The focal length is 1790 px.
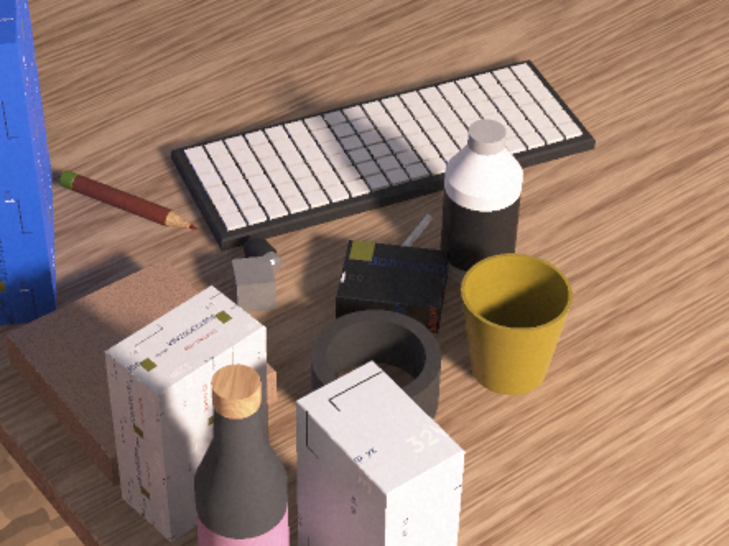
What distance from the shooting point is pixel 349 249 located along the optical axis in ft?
4.826

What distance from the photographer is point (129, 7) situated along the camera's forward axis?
176.3cm

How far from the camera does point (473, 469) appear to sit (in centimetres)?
134.1

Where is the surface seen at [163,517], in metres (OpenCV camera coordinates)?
(-0.143, 0.174, 1.273)

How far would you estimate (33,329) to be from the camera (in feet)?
4.571

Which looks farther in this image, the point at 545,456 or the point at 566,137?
the point at 566,137

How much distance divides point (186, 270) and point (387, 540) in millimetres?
430

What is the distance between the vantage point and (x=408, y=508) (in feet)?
3.698

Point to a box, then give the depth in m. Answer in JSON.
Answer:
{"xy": [394, 282], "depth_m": 1.444}

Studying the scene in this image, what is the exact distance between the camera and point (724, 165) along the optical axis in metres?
1.603

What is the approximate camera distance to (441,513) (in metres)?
1.157

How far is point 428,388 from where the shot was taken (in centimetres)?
134.0

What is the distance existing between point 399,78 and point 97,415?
1.691 feet

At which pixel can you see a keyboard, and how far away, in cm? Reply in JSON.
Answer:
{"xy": [369, 152], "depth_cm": 158.6}

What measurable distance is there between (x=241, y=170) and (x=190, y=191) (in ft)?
0.159

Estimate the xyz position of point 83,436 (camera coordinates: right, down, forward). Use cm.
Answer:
(-21.0, 12.2, 133.5)

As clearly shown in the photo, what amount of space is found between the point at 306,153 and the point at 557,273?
303mm

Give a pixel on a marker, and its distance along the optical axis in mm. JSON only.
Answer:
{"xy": [122, 199], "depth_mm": 1535}
